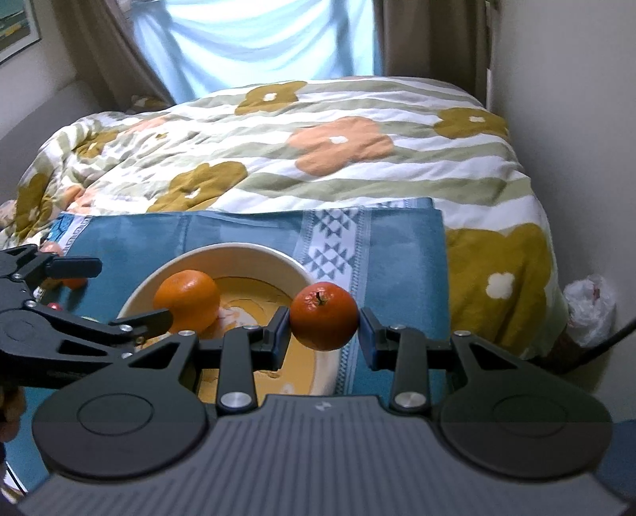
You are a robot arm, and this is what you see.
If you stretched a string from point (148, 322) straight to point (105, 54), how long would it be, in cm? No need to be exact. 188 cm
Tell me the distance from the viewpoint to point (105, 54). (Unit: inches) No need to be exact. 43 in
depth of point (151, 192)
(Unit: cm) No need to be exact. 78 cm
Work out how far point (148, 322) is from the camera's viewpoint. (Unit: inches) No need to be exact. 6 in
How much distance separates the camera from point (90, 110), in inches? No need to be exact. 48 in
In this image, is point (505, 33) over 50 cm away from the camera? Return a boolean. true
